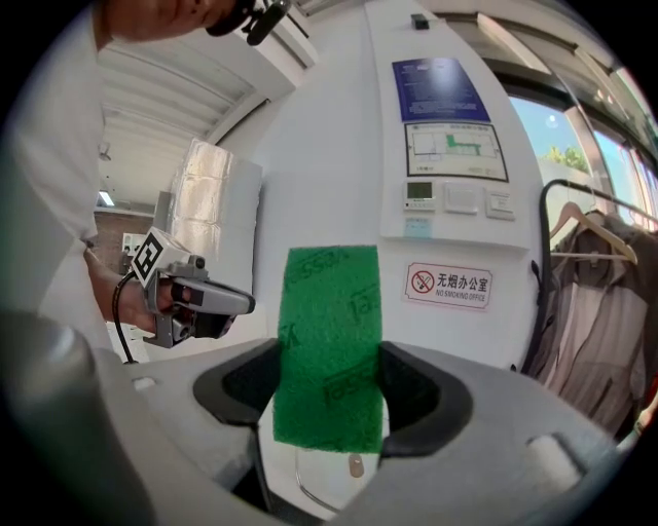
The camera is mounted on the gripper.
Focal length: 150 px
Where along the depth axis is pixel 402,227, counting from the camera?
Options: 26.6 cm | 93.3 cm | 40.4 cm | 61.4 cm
40.4 cm
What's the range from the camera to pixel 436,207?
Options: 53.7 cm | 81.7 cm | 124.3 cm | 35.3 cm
35.3 cm
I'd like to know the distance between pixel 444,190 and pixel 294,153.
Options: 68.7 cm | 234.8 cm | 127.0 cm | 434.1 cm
68.7 cm
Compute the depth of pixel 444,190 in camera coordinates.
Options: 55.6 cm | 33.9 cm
33.9 cm
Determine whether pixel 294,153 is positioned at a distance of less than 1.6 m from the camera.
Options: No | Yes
Yes
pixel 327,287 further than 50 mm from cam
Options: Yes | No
Yes
